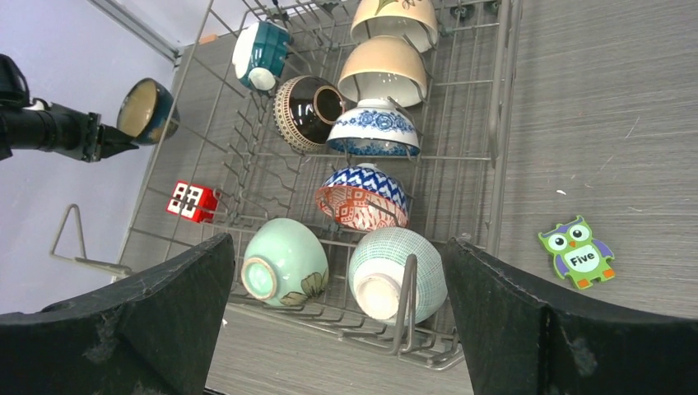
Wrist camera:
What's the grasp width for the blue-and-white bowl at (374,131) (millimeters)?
About 95 mm.

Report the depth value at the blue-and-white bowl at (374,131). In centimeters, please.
About 40 cm.

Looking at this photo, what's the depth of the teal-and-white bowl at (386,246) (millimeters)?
About 365 mm.

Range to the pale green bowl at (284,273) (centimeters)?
About 41 cm.

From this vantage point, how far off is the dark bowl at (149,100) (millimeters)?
About 620 mm.

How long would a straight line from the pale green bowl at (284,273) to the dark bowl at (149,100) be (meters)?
About 0.43 m.

